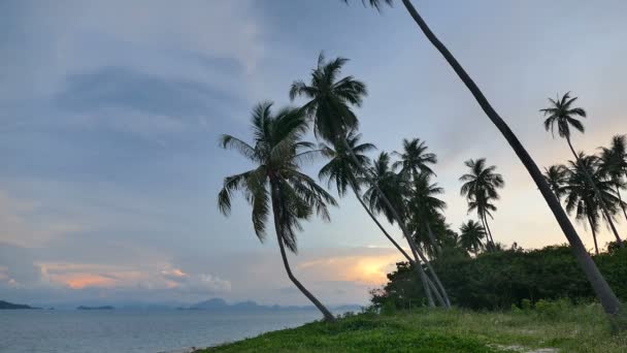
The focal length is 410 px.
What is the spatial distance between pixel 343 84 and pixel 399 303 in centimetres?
1660

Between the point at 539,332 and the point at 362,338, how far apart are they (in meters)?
5.29

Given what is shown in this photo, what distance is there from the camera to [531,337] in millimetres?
11188

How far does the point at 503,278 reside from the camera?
25.2m

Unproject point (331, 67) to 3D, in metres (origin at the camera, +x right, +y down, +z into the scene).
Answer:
(1.18, -7.13, 26.56)

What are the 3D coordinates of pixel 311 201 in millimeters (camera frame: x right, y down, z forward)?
(-83, 1348, 21625)

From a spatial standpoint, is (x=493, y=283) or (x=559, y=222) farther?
(x=493, y=283)

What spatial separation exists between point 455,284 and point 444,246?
48.0ft

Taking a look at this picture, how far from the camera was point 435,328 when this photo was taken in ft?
45.5

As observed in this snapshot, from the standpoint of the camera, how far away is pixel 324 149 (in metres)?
22.1

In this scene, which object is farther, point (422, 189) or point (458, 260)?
point (422, 189)

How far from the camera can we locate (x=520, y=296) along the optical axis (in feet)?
84.0

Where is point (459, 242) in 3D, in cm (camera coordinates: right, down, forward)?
(2125, 954, 5903)

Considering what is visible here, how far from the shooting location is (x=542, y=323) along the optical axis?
581 inches

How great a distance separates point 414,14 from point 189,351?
68.1ft

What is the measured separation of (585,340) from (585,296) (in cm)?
1635

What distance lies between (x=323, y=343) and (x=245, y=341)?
6.47 meters

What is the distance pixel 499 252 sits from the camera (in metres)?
30.0

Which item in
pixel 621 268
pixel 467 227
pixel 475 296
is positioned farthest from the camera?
pixel 467 227

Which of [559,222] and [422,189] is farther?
[422,189]

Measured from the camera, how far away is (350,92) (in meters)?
26.6

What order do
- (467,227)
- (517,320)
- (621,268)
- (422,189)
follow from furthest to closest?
1. (467,227)
2. (422,189)
3. (621,268)
4. (517,320)

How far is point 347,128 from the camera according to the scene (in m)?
27.1
